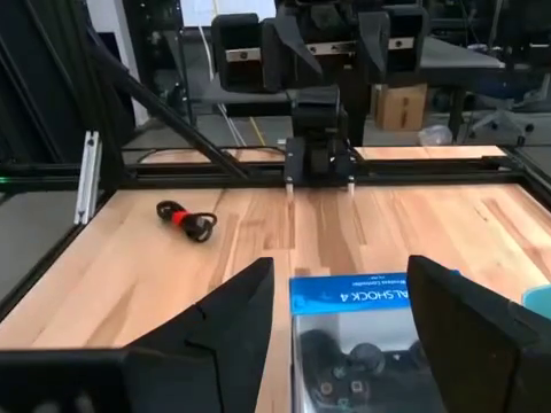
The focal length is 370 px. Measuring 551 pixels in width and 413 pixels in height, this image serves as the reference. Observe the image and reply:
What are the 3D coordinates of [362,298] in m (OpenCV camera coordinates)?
(0.078, 0.083, 0.328)

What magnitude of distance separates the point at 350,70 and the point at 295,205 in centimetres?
32.9

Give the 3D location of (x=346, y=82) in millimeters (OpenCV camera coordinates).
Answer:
(58, -101, 296)

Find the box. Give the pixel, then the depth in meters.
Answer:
[339, 291], 0.338 meters

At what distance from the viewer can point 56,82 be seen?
2.627 m

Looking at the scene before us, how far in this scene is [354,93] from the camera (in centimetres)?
92.9

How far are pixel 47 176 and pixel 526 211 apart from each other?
0.820 metres

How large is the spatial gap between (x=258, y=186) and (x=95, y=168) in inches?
10.32

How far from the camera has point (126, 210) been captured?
612mm

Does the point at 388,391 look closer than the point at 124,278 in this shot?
Yes

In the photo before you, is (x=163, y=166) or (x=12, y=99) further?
(x=12, y=99)

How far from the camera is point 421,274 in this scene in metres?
0.089

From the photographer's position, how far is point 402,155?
2.440ft

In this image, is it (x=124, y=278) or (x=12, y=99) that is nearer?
(x=124, y=278)

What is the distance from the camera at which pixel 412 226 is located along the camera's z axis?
0.536 metres

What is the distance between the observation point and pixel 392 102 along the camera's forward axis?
3.031 metres

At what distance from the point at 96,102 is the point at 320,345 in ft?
1.659

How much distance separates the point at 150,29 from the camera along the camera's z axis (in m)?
3.227
